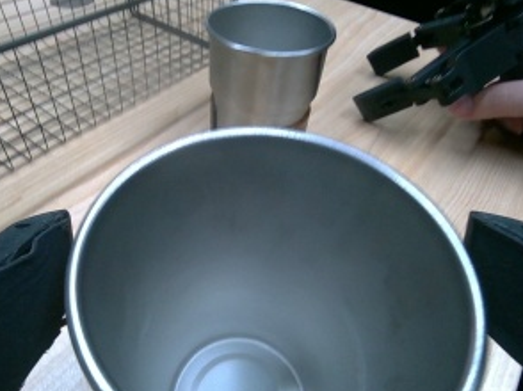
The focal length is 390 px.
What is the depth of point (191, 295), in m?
0.15
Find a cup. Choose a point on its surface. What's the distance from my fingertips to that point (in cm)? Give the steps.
Where the fingertips would meet: at (261, 223), depth ~ 11.2 cm
Cup: at (276, 281), depth ~ 14.8 cm
Ahead = object depth - fingertip depth = 14.8 - 11.2 = 3.6 cm
Right of the fingertips ~ 0.9 cm
Down from the fingertips ~ 2.5 cm
Total distance = sqrt(ahead**2 + right**2 + down**2) = sqrt(3.6**2 + 0.9**2 + 2.5**2) = 4.5 cm
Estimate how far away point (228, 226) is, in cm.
13.3
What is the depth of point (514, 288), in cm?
7.1
